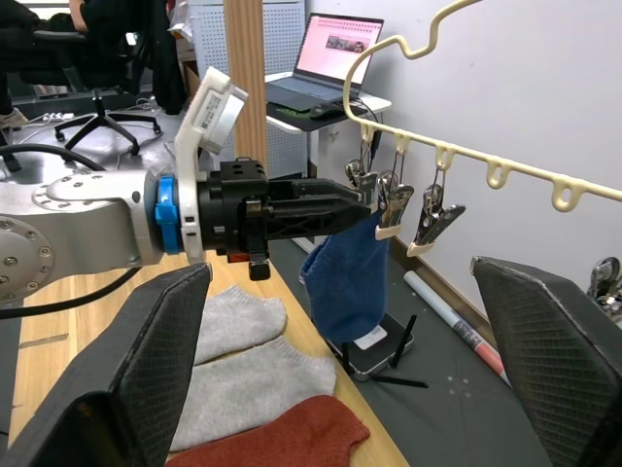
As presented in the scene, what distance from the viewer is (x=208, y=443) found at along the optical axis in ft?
1.016

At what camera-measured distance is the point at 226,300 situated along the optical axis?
0.447 metres

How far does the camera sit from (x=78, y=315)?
1.412ft

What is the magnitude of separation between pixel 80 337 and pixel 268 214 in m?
0.312

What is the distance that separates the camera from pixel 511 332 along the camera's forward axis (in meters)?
0.087

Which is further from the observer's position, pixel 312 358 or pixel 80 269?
pixel 312 358

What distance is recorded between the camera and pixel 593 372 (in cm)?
6.2

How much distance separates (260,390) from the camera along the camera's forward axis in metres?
0.347

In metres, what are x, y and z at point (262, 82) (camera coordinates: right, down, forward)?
(-0.064, -0.196, 0.500)

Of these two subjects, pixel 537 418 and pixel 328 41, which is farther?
pixel 328 41

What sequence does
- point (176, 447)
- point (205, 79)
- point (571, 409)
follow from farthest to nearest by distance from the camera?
point (176, 447) → point (205, 79) → point (571, 409)

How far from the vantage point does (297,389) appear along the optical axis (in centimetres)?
34.8

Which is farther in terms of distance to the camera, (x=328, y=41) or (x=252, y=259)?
(x=328, y=41)

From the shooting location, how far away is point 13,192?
198 mm

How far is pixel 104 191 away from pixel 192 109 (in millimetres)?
65

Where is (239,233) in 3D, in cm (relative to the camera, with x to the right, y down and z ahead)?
(-4.3, 0.1, 22.6)

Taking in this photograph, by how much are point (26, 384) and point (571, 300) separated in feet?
1.460

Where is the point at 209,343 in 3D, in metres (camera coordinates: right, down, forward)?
(-0.105, 0.116, 0.392)

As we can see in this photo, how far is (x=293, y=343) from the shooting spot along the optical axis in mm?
402

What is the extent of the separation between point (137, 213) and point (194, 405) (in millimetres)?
204

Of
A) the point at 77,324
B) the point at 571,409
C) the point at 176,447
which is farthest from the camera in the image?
the point at 77,324

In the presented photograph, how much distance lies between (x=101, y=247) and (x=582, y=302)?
215mm

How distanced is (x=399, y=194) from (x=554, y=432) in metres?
0.196
